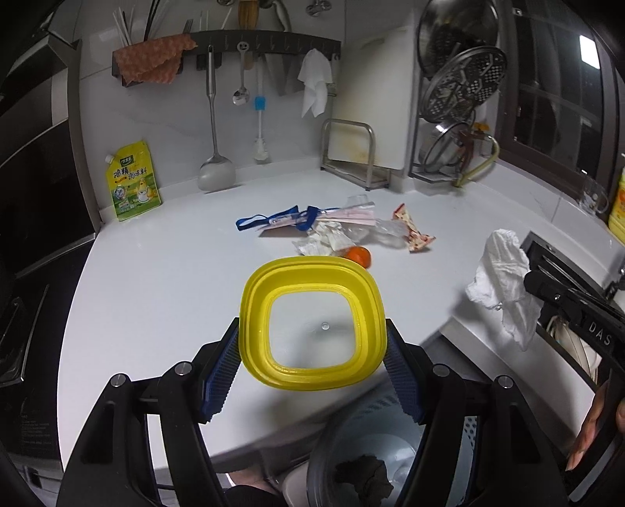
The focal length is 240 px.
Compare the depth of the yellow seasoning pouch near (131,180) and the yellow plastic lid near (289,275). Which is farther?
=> yellow seasoning pouch
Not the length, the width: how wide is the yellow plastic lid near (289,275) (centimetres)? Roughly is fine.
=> 7
